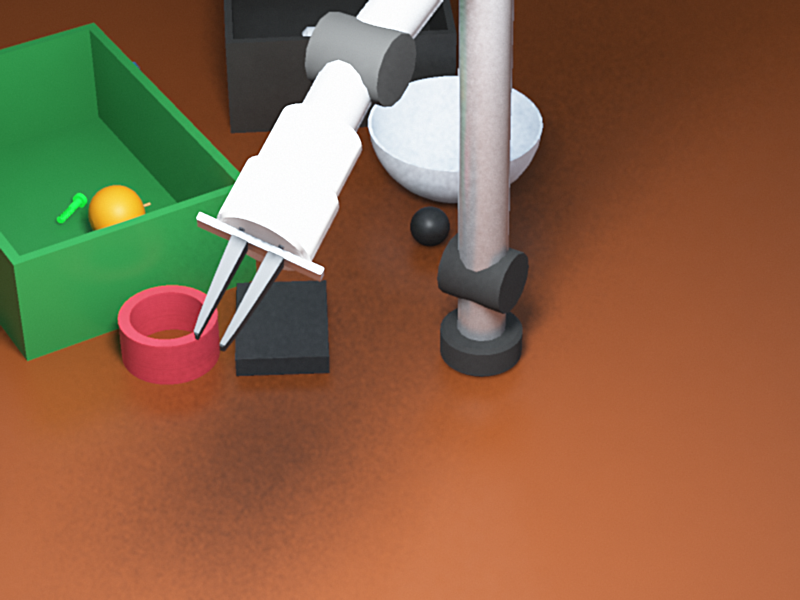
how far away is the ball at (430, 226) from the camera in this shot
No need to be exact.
2.2 meters
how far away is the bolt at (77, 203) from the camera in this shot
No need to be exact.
2.3 meters
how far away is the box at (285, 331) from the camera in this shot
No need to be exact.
2.1 meters
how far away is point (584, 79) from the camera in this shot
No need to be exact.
2.5 meters
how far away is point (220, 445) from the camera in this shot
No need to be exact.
2.0 meters
